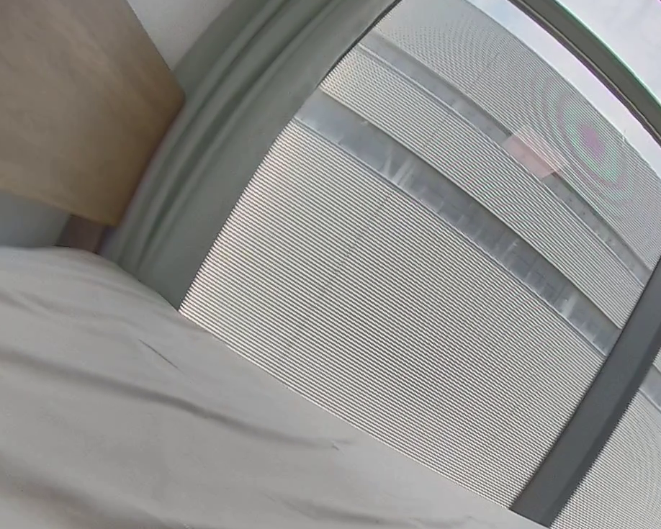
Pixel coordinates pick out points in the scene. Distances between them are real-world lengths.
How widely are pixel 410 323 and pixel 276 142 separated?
0.648 m

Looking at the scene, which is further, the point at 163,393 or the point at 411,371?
the point at 411,371

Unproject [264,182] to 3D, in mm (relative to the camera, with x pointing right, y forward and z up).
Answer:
(-186, 1083, 233)

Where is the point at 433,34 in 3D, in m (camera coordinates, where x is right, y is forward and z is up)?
(0.307, 1.183, 0.791)

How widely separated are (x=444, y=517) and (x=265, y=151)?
0.957m

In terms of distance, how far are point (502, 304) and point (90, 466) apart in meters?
1.107

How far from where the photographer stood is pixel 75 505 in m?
0.218

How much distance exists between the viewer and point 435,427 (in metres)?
1.034

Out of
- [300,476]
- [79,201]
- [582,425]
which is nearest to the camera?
[300,476]

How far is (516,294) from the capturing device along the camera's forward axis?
108.7 centimetres

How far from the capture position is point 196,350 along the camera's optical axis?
2.456 ft

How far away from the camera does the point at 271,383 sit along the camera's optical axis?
0.854 m

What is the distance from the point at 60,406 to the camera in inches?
12.50

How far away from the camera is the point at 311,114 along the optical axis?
112.1 centimetres

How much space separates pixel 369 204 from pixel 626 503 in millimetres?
1451

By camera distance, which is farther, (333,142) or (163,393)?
(333,142)

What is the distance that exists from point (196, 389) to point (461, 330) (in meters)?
0.789

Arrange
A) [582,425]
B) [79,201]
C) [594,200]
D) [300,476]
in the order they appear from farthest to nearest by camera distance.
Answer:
[594,200] → [582,425] → [79,201] → [300,476]

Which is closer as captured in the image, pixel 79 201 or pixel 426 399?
pixel 79 201

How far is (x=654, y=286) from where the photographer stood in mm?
1098

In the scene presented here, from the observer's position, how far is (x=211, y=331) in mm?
1030

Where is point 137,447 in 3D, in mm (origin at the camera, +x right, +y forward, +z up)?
(-204, 333, -171)

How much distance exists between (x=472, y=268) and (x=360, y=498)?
0.789 metres
